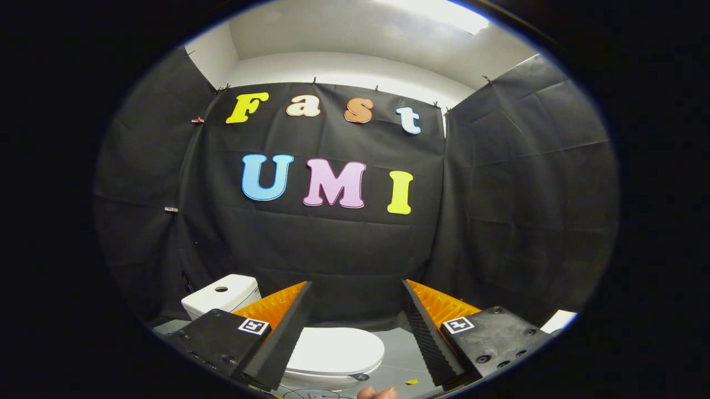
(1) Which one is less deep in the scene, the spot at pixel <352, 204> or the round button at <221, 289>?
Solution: The round button at <221, 289>, it seems.
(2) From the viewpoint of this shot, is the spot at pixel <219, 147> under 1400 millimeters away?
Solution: yes
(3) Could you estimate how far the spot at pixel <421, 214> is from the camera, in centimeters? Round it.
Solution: I'd say 114 centimeters.
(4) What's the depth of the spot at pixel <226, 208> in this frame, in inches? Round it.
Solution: Somewhere near 33 inches.
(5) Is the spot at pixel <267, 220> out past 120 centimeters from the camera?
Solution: no
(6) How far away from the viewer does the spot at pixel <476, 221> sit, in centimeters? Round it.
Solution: The spot at pixel <476, 221> sits about 88 centimeters away.
